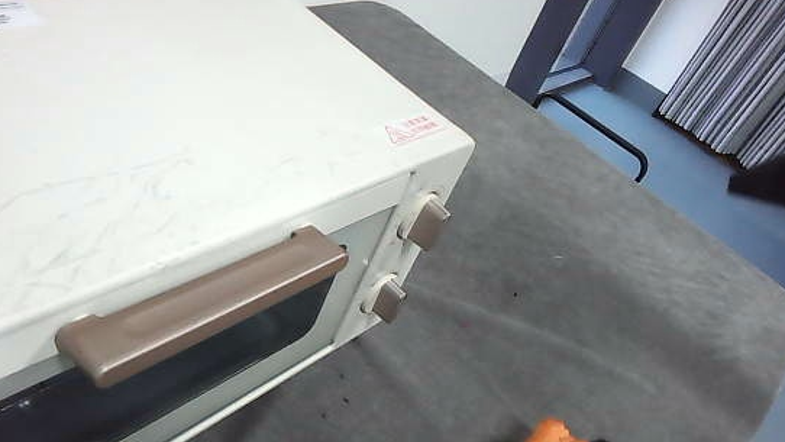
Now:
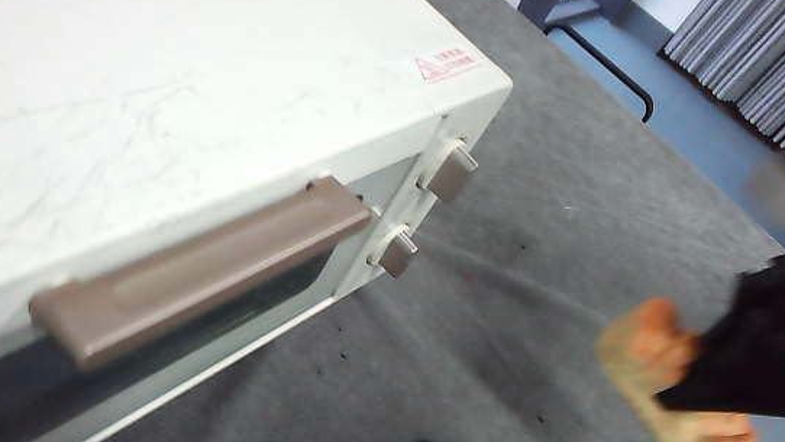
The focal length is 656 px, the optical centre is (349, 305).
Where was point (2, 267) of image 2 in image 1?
[34, 304]
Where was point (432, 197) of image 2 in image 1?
[415, 248]
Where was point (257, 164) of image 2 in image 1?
[244, 217]
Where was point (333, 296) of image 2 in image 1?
[333, 343]
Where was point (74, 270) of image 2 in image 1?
[92, 307]
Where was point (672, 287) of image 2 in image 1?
[665, 325]
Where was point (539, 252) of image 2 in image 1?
[531, 298]
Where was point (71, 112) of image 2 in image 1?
[89, 183]
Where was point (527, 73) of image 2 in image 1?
[513, 138]
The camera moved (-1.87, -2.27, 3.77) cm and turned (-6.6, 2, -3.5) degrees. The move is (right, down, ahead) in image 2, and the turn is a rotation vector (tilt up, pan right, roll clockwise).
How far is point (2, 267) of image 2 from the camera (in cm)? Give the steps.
Match in image 1: (34, 304)
Lens distortion: small
Without the rotation = (34, 304) rotated by (6.6, -2, 3.5) degrees = (5, 207)
Parallax in y = 207 - 267 = -60 px
Pixels from centre = 207 - 305 = -98 px
Depth = (focal length × move down - pixels from centre × move ahead) / parallax = (656 × (-2.27) - (-98) × 3.77) / (-60) = (-1489.12 - (-369.46)) / (-60) = -1119.66 / (-60) = 18.7 cm
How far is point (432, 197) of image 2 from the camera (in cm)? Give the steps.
Match in image 1: (415, 248)
Lens distortion: small
Without the rotation = (415, 248) rotated by (6.6, -2, 3.5) degrees = (399, 175)
Parallax in x = 399 - 432 = -33 px
Pixels from centre = 399 - 349 = 50 px
Depth = (focal length × move right - pixels from centre × move ahead) / parallax = (656 × (-1.87) - 50 × 3.77) / (-33) = (-1226.72 - 188.5) / (-33) = -1415.22 / (-33) = 42.9 cm
